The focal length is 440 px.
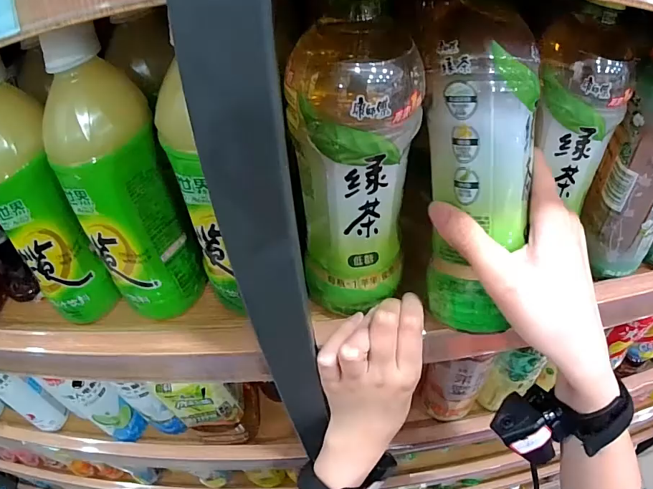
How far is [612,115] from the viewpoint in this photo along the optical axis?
0.669 feet

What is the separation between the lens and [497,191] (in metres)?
0.213

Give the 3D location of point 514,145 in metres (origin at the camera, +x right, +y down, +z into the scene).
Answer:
(0.094, -0.050, 0.205)

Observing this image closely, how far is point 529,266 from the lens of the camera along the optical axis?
20.7 centimetres

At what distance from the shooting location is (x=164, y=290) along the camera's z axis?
285 millimetres

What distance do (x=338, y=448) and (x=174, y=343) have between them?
0.451 feet

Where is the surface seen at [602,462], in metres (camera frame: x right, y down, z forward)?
(0.186, 0.160, 0.238)

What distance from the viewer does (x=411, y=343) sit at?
0.840 feet

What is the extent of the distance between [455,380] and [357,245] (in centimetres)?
22.3

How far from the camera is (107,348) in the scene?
0.882 ft

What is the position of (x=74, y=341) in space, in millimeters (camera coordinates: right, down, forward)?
(-183, 71, 275)

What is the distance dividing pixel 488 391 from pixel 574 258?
0.288m

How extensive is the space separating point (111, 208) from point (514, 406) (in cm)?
26.5

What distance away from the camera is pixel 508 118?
199mm

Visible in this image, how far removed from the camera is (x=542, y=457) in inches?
10.37

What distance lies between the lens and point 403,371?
10.33 inches
